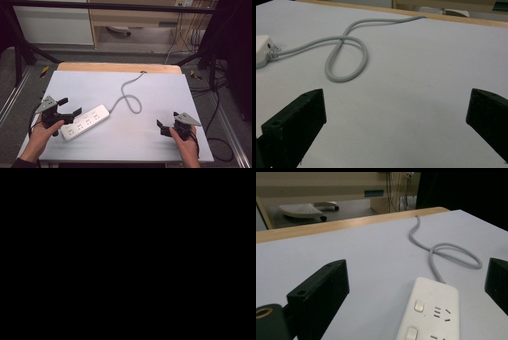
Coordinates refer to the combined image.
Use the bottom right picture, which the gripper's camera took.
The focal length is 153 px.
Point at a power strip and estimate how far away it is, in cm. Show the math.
Location: (431, 312)
Edge pixels: (406, 308), (458, 308)
Span in the image = 458 - 406 = 52 px
Real span ~ 7.4 cm
Depth = focal length * real span / span in the image = 153 * 7.4 / 52 = 21.8 cm
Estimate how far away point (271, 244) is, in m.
0.311
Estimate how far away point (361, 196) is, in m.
1.428
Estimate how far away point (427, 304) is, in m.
0.211
